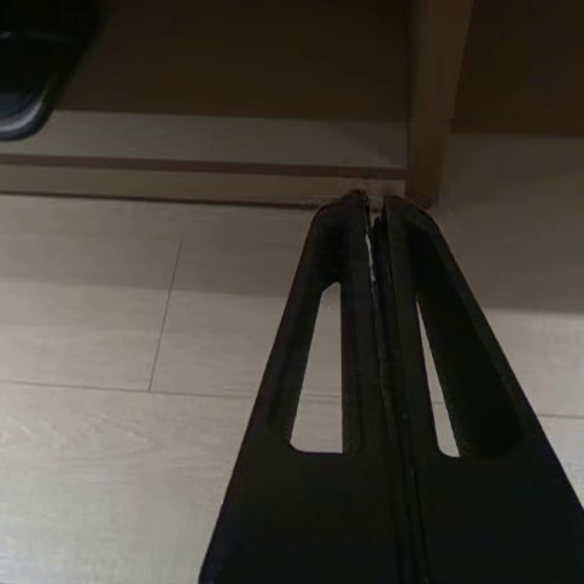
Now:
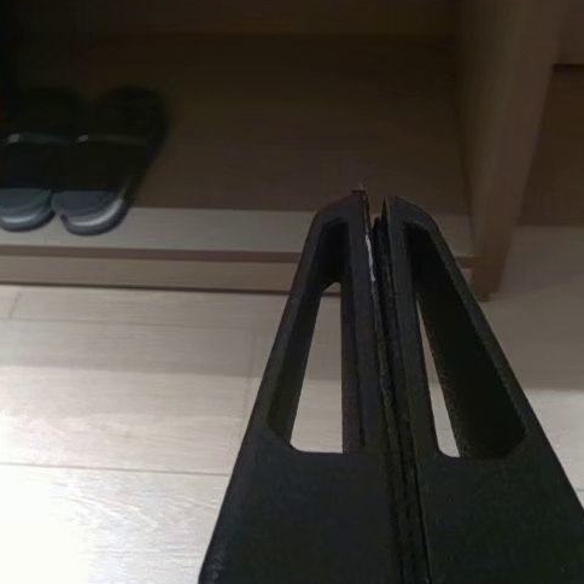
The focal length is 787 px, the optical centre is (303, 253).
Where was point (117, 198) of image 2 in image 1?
[37, 101]
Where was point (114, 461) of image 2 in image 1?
[27, 375]
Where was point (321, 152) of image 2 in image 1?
[259, 52]
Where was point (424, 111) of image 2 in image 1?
[373, 7]
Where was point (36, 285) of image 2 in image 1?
out of view
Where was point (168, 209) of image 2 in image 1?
[93, 113]
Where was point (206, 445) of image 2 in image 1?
[122, 360]
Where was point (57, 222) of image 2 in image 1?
out of view
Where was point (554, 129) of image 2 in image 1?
[516, 28]
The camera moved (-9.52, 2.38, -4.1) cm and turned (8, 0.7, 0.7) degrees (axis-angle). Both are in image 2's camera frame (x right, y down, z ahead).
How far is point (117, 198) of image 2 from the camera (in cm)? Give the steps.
Same point in image 1: (37, 101)
Lens distortion: small
With the camera's turn undone = (37, 101) rotated by (-8, -0.7, -0.7) degrees = (30, 216)
Parallax in x = 30 - 117 = -87 px
Pixels from centre = 30 - 303 = -273 px
Depth = (focal length × move right - pixels from centre × move ahead) / parallax = (787 × (-9.52) - (-273) × (-4.1)) / (-87) = (-7492.24 - 1119.3) / (-87) = -8611.54 / (-87) = 99.0 cm
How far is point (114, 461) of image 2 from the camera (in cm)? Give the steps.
Same point in image 1: (27, 375)
Lens distortion: small
With the camera's turn undone = (27, 375) rotated by (-8, -0.7, -0.7) degrees = (9, 495)
Parallax in x = 9 - 114 = -105 px
Pixels from centre = 9 - 303 = -294 px
Depth = (focal length × move right - pixels from centre × move ahead) / parallax = (787 × (-9.52) - (-294) × (-4.1)) / (-105) = (-7492.24 - 1205.4) / (-105) = -8697.64 / (-105) = 82.8 cm
